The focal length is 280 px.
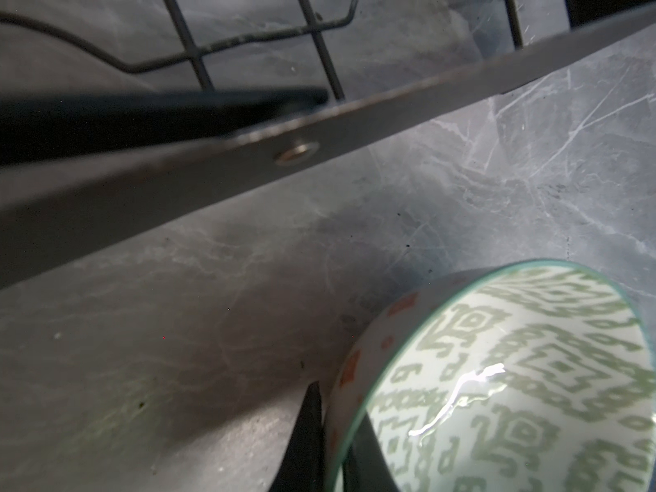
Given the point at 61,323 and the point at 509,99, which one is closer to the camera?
the point at 61,323

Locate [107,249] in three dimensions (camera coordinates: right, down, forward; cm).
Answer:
(-7.1, 0.1, 9.0)

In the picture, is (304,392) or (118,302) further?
(304,392)

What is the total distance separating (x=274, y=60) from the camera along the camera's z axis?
9.9 cm

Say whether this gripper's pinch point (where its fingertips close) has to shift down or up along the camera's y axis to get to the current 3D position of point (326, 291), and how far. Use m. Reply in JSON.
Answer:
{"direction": "up", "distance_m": 0.031}

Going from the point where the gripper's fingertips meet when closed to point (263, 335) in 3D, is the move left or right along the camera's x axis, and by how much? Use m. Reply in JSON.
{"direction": "left", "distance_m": 0.026}

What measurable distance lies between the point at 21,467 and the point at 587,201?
0.29 m

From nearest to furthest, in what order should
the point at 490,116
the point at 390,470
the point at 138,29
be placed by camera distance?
the point at 390,470 → the point at 138,29 → the point at 490,116

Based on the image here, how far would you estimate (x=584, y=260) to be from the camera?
173 millimetres

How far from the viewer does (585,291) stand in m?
0.09

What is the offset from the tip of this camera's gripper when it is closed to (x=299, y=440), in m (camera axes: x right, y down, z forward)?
(-0.008, -0.004, -0.026)

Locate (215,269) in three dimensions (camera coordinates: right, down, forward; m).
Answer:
(-0.041, 0.008, 0.101)

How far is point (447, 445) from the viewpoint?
4.61 inches

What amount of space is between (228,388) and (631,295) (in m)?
0.27

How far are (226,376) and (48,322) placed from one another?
0.184 feet

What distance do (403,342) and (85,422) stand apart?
104 millimetres

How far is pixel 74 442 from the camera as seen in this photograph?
90mm

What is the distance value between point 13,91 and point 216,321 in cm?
8.4

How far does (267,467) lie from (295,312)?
58 millimetres

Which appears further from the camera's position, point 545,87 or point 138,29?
point 545,87

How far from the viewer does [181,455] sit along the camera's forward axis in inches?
3.98

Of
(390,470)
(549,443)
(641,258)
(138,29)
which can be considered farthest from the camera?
(641,258)

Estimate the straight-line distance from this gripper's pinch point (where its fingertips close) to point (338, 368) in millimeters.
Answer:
25

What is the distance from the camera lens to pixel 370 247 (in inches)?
4.77

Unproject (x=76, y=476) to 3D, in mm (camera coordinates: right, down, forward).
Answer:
(-80, 69, 91)

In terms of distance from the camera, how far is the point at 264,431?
4.35 inches

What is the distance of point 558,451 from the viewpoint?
106 millimetres
